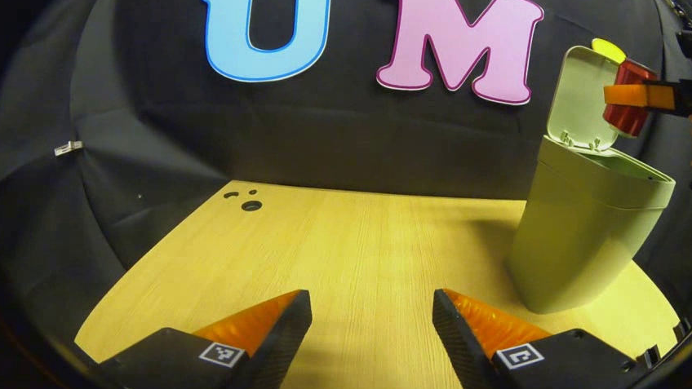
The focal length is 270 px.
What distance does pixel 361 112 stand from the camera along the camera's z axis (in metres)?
0.547

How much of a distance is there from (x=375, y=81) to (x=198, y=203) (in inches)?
25.27

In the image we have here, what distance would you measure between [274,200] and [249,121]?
9.49 inches

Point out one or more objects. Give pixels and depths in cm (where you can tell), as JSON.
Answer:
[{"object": "red can", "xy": [627, 115]}, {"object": "table", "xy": [353, 237], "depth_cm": 54.3}, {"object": "green bin", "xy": [583, 229], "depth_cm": 21.7}]

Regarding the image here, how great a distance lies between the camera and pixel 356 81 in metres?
0.501

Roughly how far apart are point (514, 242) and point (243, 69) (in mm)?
699

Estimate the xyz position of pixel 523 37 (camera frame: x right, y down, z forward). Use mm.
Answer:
(377, -384, 369)

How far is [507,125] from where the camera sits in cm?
50.4

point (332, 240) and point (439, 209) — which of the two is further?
point (439, 209)

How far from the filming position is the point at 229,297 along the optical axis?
1.226 feet

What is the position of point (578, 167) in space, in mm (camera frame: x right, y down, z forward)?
(276, -32, 220)

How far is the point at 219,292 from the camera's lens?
1.248ft

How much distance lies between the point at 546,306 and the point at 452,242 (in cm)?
26.1

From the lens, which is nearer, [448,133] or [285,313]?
[285,313]

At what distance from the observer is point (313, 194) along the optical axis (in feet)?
2.323

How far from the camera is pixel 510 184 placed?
60.2 centimetres

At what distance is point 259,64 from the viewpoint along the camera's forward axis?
48.2 centimetres

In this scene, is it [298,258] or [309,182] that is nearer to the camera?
[298,258]
